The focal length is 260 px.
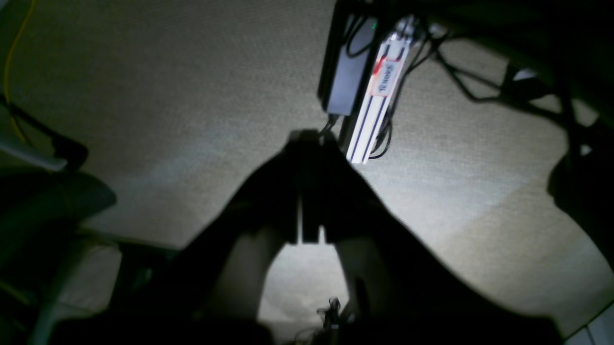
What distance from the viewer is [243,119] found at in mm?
669

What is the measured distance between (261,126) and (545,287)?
1.577 meters

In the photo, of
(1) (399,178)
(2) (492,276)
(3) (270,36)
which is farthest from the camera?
(2) (492,276)

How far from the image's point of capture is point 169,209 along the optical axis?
86.2 cm

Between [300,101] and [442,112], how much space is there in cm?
36.9

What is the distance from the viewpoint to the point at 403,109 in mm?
668

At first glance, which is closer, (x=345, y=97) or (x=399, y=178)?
(x=345, y=97)

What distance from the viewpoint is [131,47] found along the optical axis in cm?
56.1

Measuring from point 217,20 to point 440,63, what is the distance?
1.637 ft

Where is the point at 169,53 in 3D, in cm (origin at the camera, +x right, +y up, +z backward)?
(-31.4, 26.8, -57.0)

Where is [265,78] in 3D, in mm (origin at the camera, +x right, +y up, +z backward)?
(-109, 227, -609)

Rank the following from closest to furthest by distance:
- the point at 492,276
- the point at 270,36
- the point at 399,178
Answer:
the point at 270,36
the point at 399,178
the point at 492,276

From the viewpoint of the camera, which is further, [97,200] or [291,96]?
[97,200]

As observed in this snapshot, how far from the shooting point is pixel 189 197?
82.6 centimetres

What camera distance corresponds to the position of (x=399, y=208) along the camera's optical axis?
898 mm

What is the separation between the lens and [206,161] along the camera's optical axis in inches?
29.26

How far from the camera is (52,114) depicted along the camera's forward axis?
2.128 ft

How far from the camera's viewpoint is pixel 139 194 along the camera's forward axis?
81.7 cm

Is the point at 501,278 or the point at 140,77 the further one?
the point at 501,278

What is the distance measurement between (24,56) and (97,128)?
197mm

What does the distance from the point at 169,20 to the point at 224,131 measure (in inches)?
10.38

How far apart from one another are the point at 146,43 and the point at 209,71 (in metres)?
0.137

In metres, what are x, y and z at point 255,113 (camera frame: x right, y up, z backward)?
(-0.144, 0.156, -0.661)
